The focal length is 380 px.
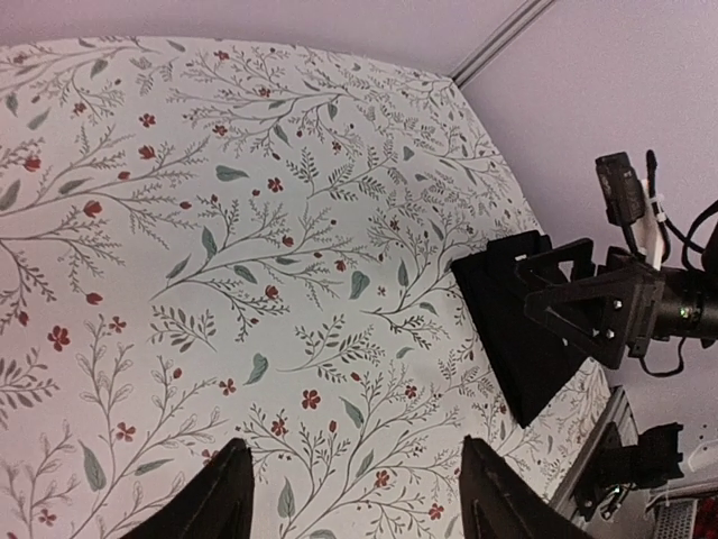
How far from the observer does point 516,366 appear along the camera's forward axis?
16.64 inches

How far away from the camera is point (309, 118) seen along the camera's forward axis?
0.42 meters

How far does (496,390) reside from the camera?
16.18 inches

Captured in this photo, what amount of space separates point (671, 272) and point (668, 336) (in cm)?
5.1

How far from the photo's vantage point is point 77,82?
0.907 feet

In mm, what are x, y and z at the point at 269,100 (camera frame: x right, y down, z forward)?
(-98, -186, 402)

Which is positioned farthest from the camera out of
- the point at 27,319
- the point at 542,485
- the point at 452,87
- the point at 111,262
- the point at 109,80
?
the point at 452,87

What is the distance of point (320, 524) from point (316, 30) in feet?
1.91

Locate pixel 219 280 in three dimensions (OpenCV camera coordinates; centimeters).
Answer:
(-10.8, 1.3, 29.1)

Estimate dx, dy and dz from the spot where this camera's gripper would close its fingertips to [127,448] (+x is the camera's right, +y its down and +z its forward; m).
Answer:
(-0.152, 0.071, 0.110)

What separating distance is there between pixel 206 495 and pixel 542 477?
0.07 metres

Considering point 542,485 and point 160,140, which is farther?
point 160,140

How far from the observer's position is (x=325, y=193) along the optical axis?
38.9cm

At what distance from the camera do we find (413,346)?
14.60 inches

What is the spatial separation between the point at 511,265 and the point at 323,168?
27.1 centimetres

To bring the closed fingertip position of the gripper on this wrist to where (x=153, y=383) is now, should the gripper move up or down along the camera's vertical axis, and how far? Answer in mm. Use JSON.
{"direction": "down", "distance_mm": 31}

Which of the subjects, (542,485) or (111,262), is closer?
(542,485)

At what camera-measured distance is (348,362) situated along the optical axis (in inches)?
12.78

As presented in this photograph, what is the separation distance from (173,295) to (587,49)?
0.75m

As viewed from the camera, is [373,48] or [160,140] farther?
[373,48]

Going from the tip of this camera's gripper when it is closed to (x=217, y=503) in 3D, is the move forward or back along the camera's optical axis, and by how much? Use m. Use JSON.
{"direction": "back", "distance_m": 0.020}

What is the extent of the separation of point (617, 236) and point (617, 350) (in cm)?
48.6

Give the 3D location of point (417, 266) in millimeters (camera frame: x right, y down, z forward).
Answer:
(69, 3, 419)

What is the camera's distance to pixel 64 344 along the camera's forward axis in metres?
0.21

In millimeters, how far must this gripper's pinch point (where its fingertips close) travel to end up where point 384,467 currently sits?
241

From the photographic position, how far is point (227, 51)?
0.40 metres

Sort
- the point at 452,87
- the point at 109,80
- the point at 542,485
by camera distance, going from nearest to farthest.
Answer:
1. the point at 542,485
2. the point at 109,80
3. the point at 452,87
